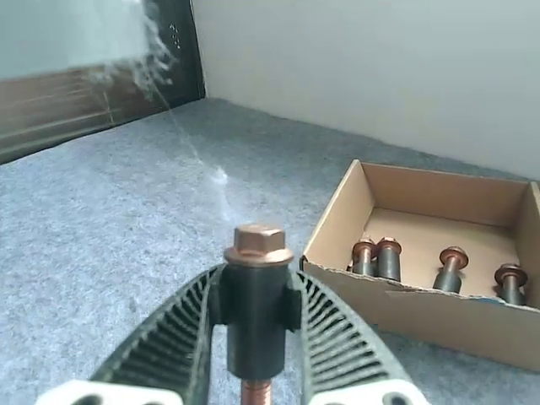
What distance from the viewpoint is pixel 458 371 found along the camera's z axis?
0.231 meters

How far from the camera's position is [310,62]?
22.21 inches

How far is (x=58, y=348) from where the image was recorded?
266 millimetres

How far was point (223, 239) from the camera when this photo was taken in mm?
363

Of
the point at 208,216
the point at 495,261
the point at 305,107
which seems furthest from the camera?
the point at 305,107

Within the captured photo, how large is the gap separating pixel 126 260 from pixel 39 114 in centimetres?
40.5

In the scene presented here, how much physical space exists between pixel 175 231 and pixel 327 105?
0.318 m

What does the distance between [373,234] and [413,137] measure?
21.0 centimetres

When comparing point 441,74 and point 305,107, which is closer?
point 441,74

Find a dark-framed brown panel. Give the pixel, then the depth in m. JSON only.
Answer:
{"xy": [85, 110], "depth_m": 0.649}

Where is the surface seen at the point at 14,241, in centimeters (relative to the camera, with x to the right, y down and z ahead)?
(-26.5, 3.9, 38.1)

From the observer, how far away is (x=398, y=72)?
18.81 inches

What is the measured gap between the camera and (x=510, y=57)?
15.26 inches

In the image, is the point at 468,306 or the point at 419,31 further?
the point at 419,31

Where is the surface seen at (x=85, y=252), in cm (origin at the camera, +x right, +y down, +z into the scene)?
(-18.2, 4.7, 35.8)

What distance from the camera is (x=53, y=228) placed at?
399 millimetres

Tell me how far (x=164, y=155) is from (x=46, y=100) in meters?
0.238

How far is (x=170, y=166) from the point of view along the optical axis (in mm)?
512
